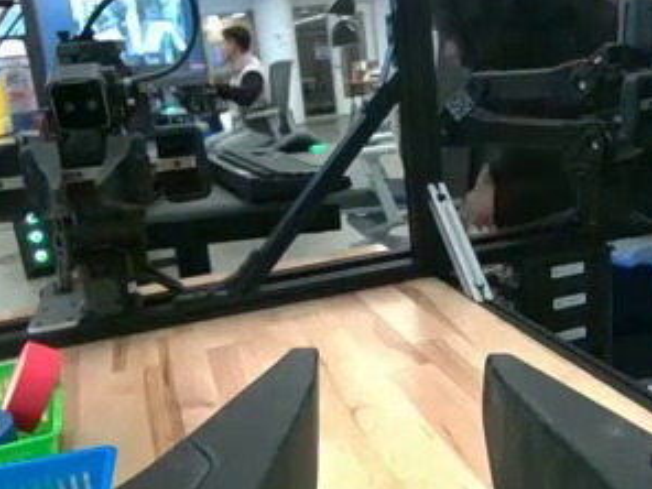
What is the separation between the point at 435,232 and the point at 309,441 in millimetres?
655

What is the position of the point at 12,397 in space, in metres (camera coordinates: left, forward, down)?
(0.215, 0.487, 0.105)

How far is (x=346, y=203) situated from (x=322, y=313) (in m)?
0.22

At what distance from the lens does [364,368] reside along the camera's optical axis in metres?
0.54

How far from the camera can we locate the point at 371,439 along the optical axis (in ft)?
1.43

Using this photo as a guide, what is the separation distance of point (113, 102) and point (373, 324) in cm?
28.1

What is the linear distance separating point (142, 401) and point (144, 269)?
0.690 feet

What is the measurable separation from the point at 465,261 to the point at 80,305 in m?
0.38

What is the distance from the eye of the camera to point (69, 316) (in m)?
0.69

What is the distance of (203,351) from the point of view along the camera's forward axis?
2.000 ft

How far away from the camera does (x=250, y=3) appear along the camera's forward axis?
3.70 meters

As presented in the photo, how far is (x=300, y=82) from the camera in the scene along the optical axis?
368.7 centimetres

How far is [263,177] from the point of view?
931mm

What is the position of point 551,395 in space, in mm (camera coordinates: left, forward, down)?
(-28, 87, 19)

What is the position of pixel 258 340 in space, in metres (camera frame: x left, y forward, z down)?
(0.058, 0.621, 0.084)

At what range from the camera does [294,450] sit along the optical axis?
0.08 m

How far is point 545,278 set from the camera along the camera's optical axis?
0.79 m
